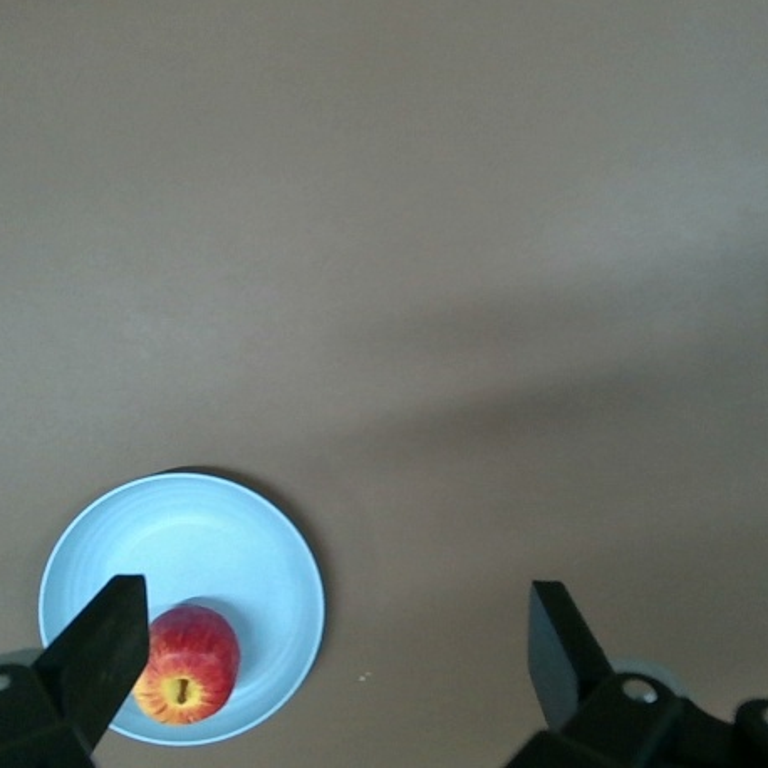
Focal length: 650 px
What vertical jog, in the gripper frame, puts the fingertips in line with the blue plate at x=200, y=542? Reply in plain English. For the arm to point straight at the blue plate at x=200, y=542, its up/down shift in the end effector's frame is 0.089 metres down.
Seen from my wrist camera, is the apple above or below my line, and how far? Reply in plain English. You need 0.152 metres down.
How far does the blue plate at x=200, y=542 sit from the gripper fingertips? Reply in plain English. Around 0.340 metres to the blue plate.
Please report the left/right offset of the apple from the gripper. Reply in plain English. 0.116 metres to the left to line up with the apple.
